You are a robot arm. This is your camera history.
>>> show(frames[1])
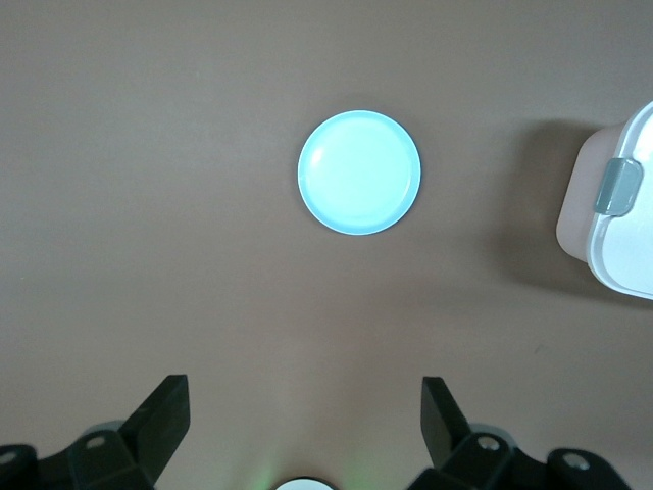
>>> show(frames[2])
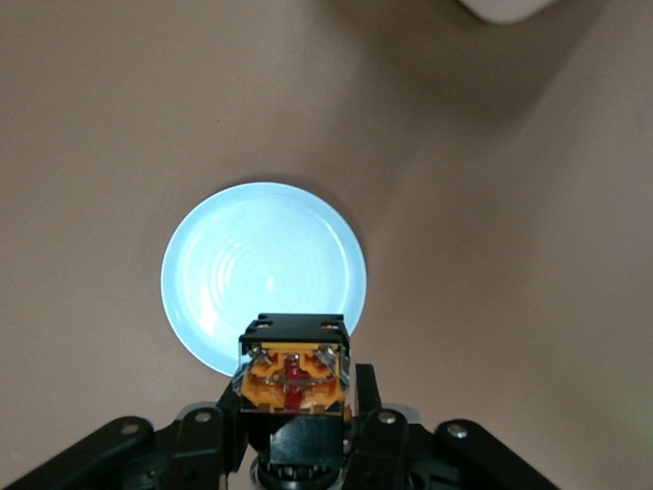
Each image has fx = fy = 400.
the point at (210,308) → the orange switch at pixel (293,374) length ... 26.6 cm
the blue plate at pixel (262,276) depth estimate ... 37.2 cm
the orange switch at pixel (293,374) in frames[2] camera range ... 12.3 cm
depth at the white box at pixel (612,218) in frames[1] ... 45.7 cm
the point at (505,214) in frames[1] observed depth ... 61.5 cm
